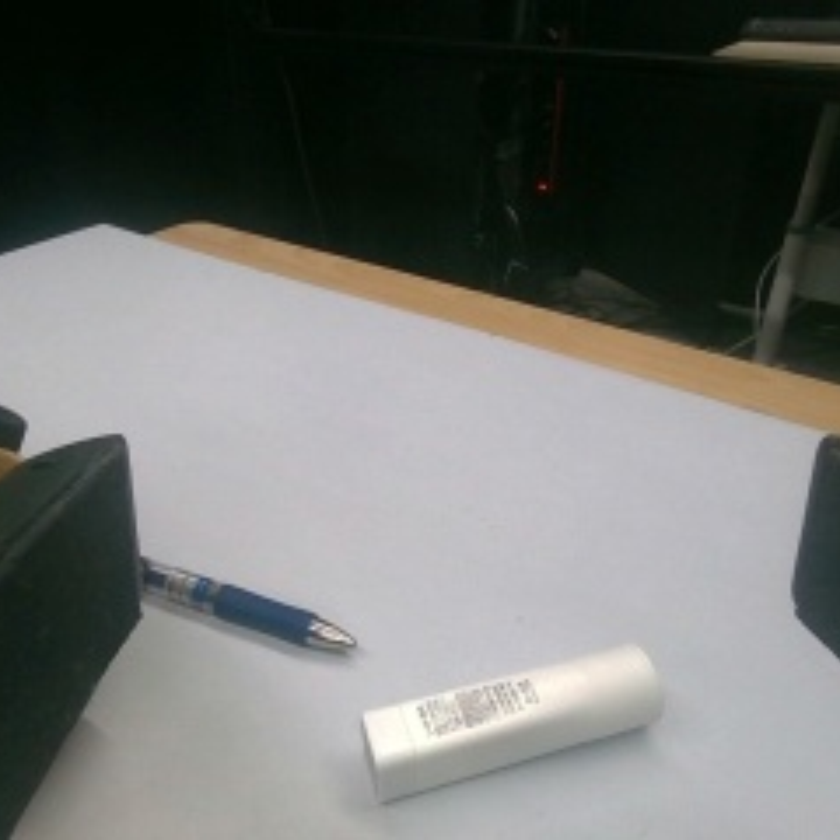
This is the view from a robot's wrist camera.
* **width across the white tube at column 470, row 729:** 2.2 centimeters.
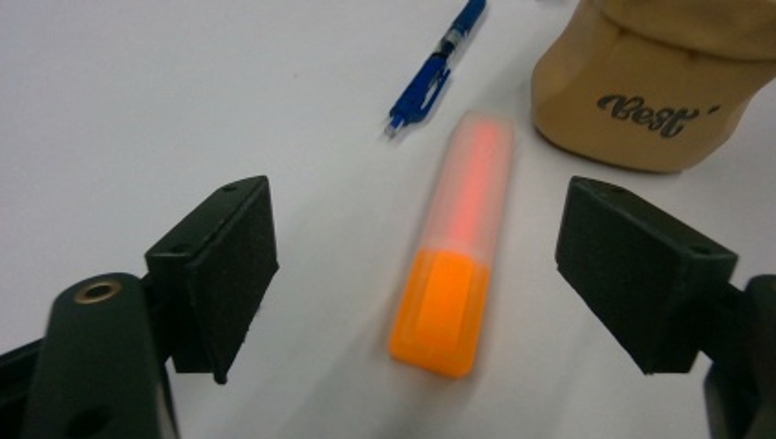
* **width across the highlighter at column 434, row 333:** 2.5 centimeters.
